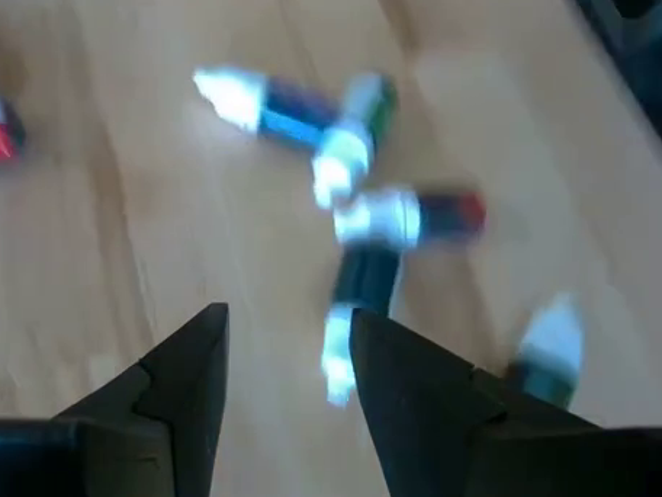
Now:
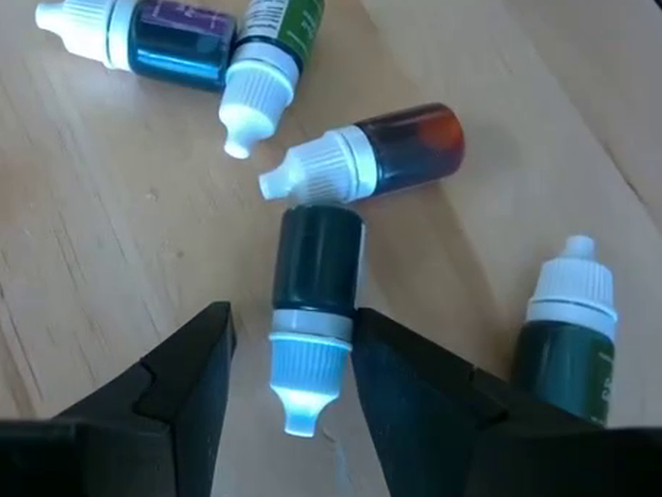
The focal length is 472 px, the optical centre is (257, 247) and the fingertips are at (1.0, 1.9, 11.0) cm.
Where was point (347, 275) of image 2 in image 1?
[387, 295]
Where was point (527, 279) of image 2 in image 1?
[521, 319]
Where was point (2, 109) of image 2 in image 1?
[161, 141]
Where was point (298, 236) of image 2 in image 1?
[357, 263]
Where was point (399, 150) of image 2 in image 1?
[439, 216]
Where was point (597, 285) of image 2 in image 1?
[570, 331]
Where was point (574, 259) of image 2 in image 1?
[557, 310]
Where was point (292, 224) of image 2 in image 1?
[352, 254]
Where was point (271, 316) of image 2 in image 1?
[327, 316]
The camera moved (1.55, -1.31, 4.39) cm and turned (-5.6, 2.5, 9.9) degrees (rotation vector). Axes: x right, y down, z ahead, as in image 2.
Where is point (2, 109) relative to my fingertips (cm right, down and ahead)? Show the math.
Match in image 1: (161, 141)
Lens distortion: small
Corrected for the turn = (161, 141) rotated by (5.6, -2.5, -9.9) degrees = (115, 111)
Disparity in x = 115 - 2 = 113 px
Pixels from centre = 115 - 257 = -142 px
Depth = (focal length * move right - pixels from centre * move ahead) / disparity = (472 * 1.55 - (-142) * 4.39) / 113 = (731.6 - (-623.38)) / 113 = 1354.98 / 113 = 12.0 cm
Right of the camera = (x - centre x) * depth / focal length = (2 - 257) * 12.0 / 472 = -6.5 cm
Down from the camera = (y - centre y) * depth / focal length = (109 - 247) * 12.0 / 472 = -3.5 cm
From the fingertips = (right, down, depth) - fingertips = (-6.5, -3.5, 12.0) - (1.0, 1.9, 11.0) = (-7.5, -5.4, 1.0) cm
Would the fingertips close on that exact spot? no
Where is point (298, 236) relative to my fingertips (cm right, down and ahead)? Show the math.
Match in image 1: (357, 263)
Lens distortion: small
Corrected for the turn = (357, 263) rotated by (5.6, -2.5, -9.9) degrees = (333, 202)
Disparity in x = 333 - 298 = 35 px
Pixels from centre = 333 - 257 = 76 px
Depth = (focal length * move right - pixels from centre * move ahead) / disparity = (472 * 1.55 - 76 * 4.39) / 35 = (731.6 - 333.64) / 35 = 397.96 / 35 = 11.4 cm
Right of the camera = (x - centre x) * depth / focal length = (298 - 257) * 11.4 / 472 = 1.0 cm
Down from the camera = (y - centre y) * depth / focal length = (236 - 247) * 11.4 / 472 = -0.3 cm
From the fingertips = (right, down, depth) - fingertips = (1.0, -0.3, 11.4) - (1.0, 1.9, 11.0) = (0.0, -2.2, 0.4) cm
Would the fingertips close on that exact spot? no
